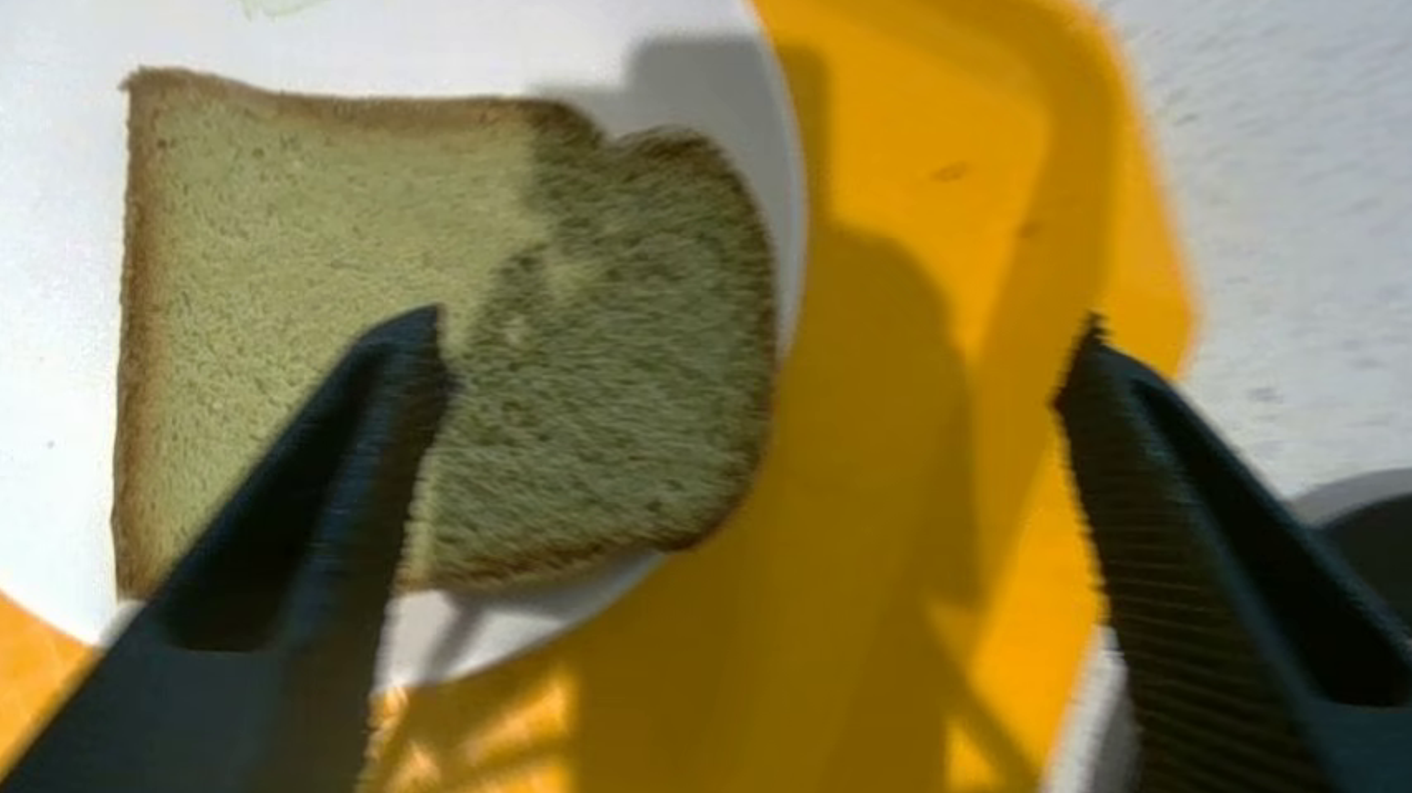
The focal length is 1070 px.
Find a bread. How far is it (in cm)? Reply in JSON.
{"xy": [328, 208], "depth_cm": 21.2}
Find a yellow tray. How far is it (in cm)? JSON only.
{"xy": [733, 778], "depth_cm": 24.8}
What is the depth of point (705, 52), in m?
0.231
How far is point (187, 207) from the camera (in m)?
0.208
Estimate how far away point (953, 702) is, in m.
0.229
